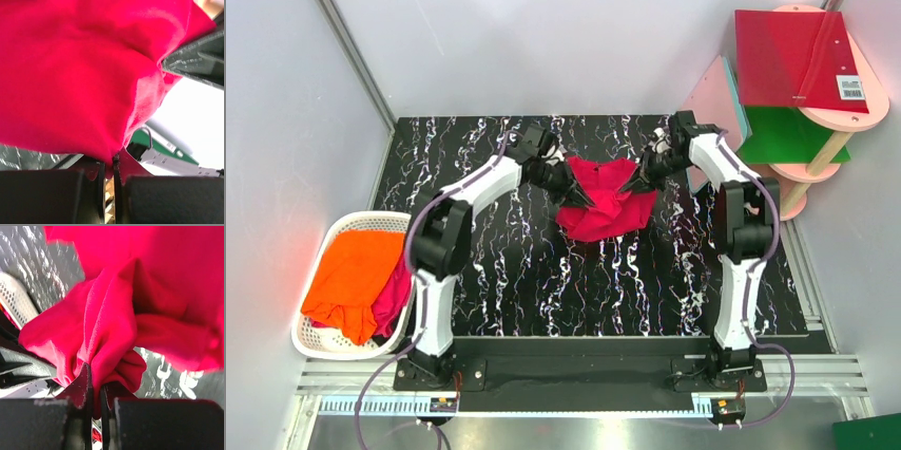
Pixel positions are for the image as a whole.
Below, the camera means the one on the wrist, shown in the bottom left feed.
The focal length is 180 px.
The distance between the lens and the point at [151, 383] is 34.0 centimeters.
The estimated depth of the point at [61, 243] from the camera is 26.6 centimeters.
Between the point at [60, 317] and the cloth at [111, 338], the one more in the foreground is the cloth at [111, 338].
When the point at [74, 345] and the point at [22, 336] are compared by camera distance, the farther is the point at [22, 336].
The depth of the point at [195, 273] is 15.3 centimeters.
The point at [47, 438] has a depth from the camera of 2.9 centimeters.
